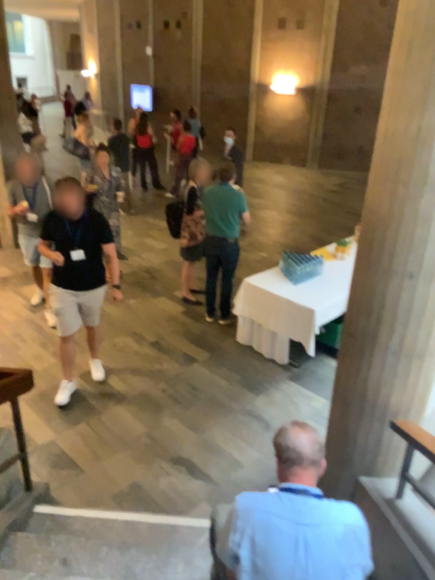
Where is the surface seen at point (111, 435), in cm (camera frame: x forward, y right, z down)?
(362, -81, 116)

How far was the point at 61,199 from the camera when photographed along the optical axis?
3803 mm

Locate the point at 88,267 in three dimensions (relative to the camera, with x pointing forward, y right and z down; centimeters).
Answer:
(388, -105, -13)

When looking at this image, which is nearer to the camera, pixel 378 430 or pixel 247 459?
pixel 378 430

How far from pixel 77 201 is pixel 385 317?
2.54 meters

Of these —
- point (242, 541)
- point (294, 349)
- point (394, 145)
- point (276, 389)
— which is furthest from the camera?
point (294, 349)

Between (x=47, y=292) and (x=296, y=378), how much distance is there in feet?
7.72

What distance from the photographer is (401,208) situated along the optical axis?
2154 millimetres

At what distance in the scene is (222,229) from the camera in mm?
4918

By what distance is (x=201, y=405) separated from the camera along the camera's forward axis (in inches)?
157

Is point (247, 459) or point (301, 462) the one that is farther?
point (247, 459)

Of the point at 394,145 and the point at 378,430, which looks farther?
the point at 378,430

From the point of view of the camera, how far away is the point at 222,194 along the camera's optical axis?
483 cm

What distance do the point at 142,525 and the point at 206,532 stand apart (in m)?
0.36

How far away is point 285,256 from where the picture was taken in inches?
193

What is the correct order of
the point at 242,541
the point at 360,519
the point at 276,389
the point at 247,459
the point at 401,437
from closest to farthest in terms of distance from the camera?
the point at 242,541 < the point at 360,519 < the point at 401,437 < the point at 247,459 < the point at 276,389

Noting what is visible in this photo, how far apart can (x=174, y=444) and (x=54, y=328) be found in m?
1.47

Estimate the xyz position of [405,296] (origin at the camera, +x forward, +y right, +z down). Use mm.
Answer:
(2312, 923, 64)

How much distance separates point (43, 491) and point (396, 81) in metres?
3.03

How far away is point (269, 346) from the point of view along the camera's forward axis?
4.67 meters

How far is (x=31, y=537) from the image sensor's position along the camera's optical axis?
256cm

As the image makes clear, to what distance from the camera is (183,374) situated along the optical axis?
437 centimetres

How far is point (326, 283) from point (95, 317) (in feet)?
7.35
